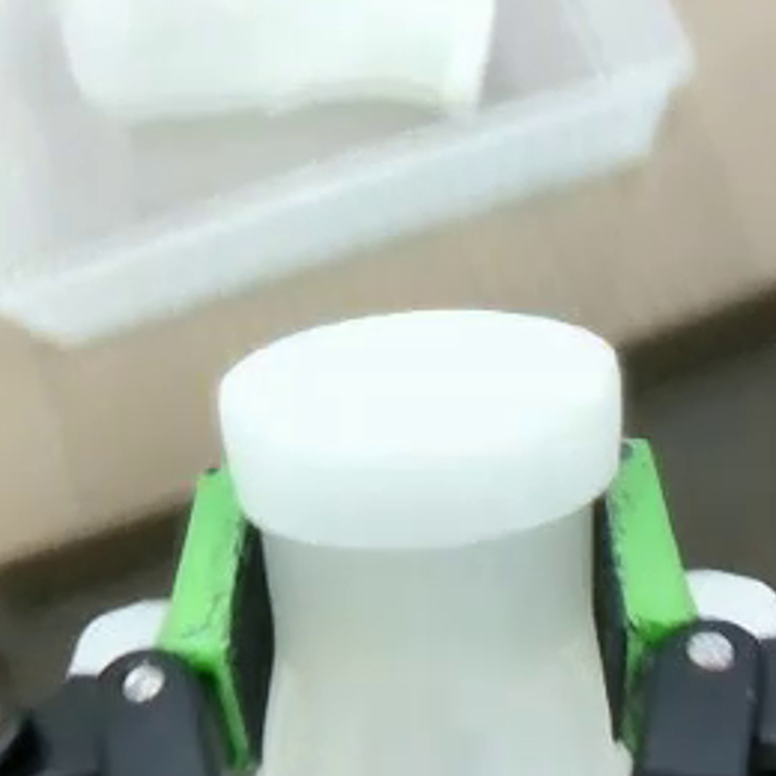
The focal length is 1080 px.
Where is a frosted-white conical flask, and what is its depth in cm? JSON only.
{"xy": [204, 1], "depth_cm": 41.3}
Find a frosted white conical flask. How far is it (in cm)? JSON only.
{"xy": [422, 461], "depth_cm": 11.2}
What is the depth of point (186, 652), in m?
0.108
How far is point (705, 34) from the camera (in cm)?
46.7
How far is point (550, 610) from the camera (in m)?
0.124
